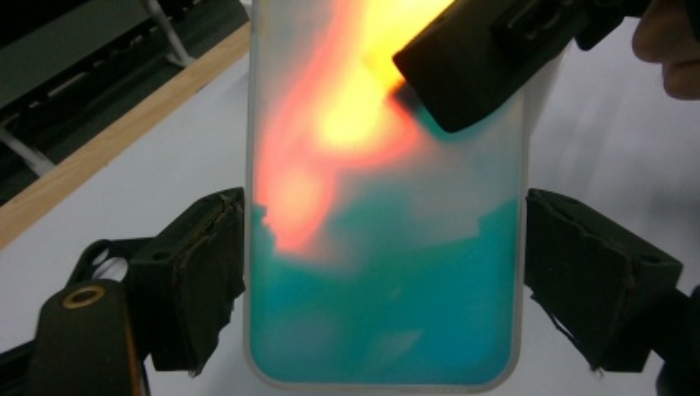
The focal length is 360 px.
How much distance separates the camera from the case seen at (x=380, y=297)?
0.08 m
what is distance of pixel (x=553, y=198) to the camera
0.08 m
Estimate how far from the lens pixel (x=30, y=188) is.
0.39 m
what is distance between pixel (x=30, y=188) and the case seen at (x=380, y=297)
0.48 m
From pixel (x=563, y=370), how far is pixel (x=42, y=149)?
1.93 m
